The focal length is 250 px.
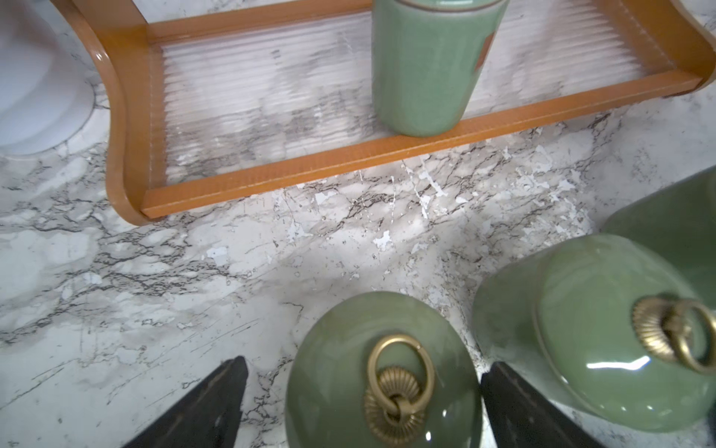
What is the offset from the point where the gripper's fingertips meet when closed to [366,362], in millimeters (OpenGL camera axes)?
(2, 7, 8)

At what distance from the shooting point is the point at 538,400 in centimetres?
7.2

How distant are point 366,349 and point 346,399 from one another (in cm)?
1.6

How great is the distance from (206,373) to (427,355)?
0.505 feet

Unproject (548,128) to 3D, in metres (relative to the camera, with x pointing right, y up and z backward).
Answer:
(0.175, 0.087, -0.235)

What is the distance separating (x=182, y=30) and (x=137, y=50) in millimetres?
51

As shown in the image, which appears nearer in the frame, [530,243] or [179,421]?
[179,421]

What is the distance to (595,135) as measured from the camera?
0.233 m

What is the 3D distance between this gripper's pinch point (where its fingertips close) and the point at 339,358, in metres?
0.012

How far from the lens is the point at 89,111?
225mm

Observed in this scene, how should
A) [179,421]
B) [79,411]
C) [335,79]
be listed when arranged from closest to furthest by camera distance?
1. [179,421]
2. [79,411]
3. [335,79]

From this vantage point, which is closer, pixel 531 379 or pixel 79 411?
pixel 531 379

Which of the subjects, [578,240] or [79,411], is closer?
[578,240]

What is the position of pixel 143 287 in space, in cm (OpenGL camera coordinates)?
(-15.7, -4.0, -18.0)

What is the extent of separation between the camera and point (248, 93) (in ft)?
0.769

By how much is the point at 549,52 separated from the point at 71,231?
460 millimetres

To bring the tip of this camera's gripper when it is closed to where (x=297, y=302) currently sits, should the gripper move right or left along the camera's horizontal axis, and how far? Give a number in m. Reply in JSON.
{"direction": "left", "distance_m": 0.046}

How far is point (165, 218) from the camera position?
0.646 feet

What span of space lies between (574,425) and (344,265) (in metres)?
0.143

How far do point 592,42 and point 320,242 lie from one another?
35.1 cm

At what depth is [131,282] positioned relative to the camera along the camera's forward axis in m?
0.181

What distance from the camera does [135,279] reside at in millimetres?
182

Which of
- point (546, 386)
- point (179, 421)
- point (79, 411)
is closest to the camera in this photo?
point (179, 421)

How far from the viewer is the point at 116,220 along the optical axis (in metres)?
0.196

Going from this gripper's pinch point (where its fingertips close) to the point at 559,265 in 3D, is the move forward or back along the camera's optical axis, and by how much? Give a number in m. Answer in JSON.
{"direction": "forward", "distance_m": 0.017}

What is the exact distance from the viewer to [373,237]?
19.6 cm

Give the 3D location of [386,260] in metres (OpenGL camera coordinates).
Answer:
(0.019, -0.023, -0.191)
